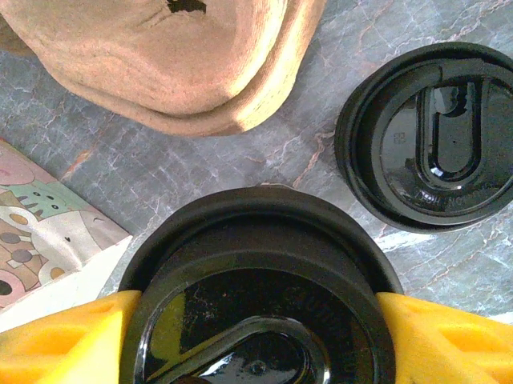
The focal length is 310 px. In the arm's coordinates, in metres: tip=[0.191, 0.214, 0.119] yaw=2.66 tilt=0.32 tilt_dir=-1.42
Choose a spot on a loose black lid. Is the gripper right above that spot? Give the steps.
Loose black lid: pixel (429, 136)
Where the gripper would land: (261, 307)
Error right in the picture ≈ 0.061 m
Error up in the picture ≈ 0.049 m
Picture right, in the arm's axes = (cos(yaw), sin(yaw)) = (cos(2.66), sin(2.66)) = (-0.886, 0.463)
Picture up, in the arm's axes = (-sin(yaw), cos(yaw)) = (-0.463, -0.886)
Move = error right * picture right + error up * picture up = 0.061 * (-0.886, 0.463) + 0.049 * (-0.463, -0.886) = (-0.077, -0.015) m
Goal = tip + move = (0.191, 0.214) + (-0.077, -0.015) = (0.114, 0.199) m
Length of the move = sqrt((-0.077)^2 + (-0.015)^2) = 0.078 m
Lined up (within 0.02 m)? 0.078 >= 0.02, so no
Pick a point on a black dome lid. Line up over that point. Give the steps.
Black dome lid: pixel (256, 240)
Where the gripper would land: (261, 307)
Error right in the picture ≈ 0.001 m
Error up in the picture ≈ 0.026 m
Picture right, in the arm's axes = (cos(yaw), sin(yaw)) = (cos(2.66), sin(2.66)) = (-0.886, 0.463)
Picture up, in the arm's axes = (-sin(yaw), cos(yaw)) = (-0.463, -0.886)
Move = error right * picture right + error up * picture up = 0.001 * (-0.886, 0.463) + 0.026 * (-0.463, -0.886) = (-0.013, -0.023) m
Goal = tip + move = (0.191, 0.214) + (-0.013, -0.023) = (0.178, 0.191) m
Length of the move = sqrt((-0.013)^2 + (-0.023)^2) = 0.026 m
Already lined up (within 0.02 m)? 0.026 >= 0.02, so no
